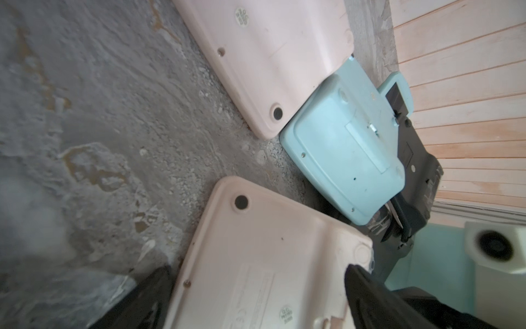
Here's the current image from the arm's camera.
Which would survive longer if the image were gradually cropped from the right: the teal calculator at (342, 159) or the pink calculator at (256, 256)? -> the pink calculator
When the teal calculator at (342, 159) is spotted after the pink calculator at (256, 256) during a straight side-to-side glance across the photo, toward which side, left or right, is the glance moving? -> right
